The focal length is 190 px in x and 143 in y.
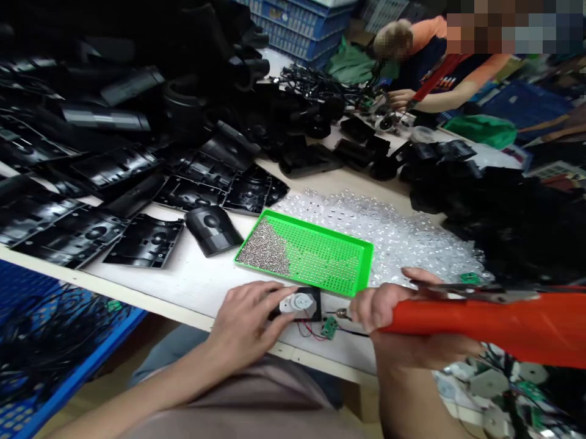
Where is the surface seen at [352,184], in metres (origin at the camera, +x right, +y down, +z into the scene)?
(0.167, -0.131, 0.548)

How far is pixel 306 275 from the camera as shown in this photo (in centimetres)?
35.8

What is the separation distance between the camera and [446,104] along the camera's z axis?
0.76m

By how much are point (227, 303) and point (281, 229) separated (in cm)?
19.5

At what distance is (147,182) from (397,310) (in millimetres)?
422

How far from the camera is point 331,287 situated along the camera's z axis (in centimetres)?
36.2

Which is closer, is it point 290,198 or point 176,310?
point 176,310

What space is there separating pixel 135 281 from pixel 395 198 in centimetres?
63.7

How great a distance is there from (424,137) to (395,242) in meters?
0.67

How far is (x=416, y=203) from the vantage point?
598 millimetres

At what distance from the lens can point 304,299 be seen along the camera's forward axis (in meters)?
0.29

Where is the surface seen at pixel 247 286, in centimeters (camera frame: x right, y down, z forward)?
(-6.2, 12.3, 26.6)

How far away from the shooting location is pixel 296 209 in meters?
0.43

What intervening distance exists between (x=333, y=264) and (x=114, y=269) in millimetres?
363

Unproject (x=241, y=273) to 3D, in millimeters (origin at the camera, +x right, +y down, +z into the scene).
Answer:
(-92, 128, 344)

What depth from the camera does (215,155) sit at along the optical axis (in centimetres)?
39.2

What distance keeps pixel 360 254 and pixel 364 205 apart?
16.8 cm

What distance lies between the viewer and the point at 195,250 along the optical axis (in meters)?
0.34

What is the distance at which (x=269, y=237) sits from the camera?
373mm
